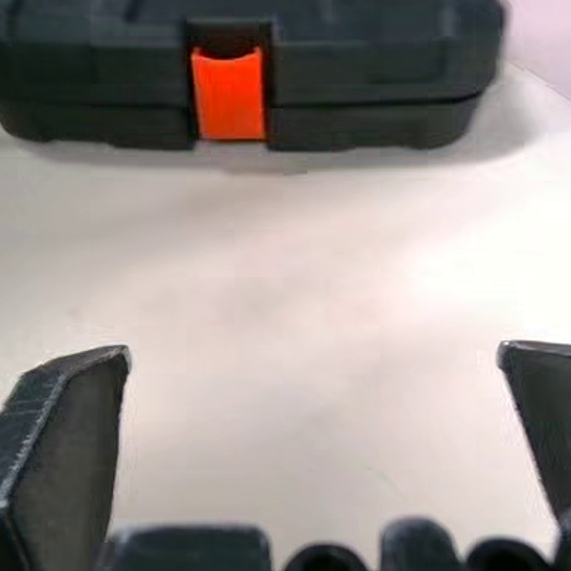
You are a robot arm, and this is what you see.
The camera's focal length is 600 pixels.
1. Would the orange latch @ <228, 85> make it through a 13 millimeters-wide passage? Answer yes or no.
No
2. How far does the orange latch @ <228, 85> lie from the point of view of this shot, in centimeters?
23.0
